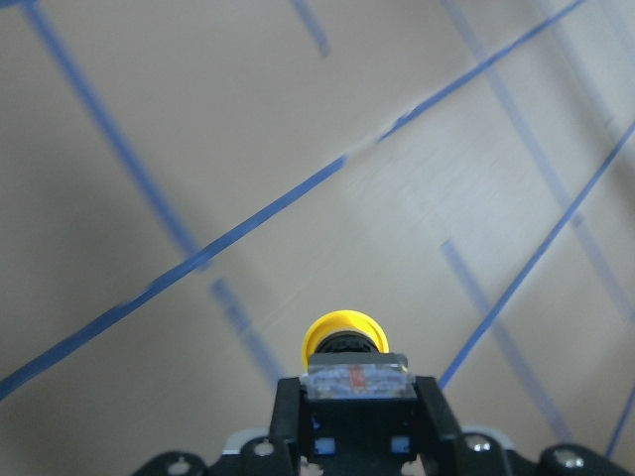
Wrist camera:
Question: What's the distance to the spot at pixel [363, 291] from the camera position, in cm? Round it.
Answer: That's 44 cm.

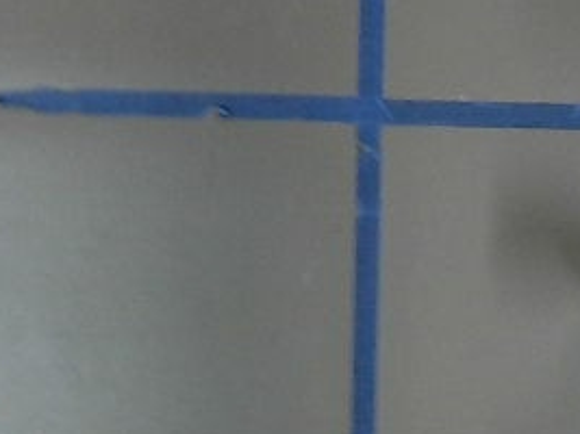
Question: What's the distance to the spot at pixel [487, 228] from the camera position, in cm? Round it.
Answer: That's 39 cm.

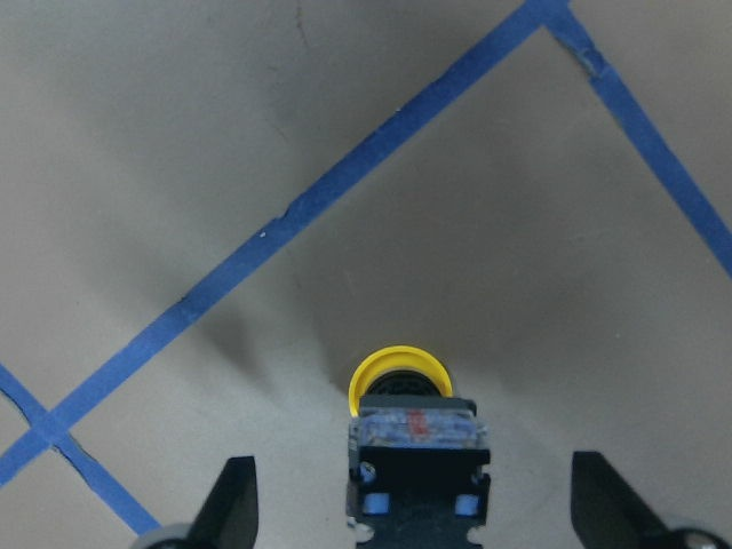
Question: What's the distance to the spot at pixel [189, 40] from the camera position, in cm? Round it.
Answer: That's 18 cm.

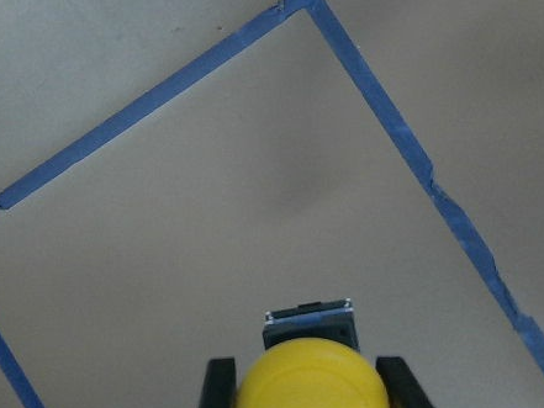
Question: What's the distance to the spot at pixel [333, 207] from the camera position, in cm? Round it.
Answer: That's 28 cm.

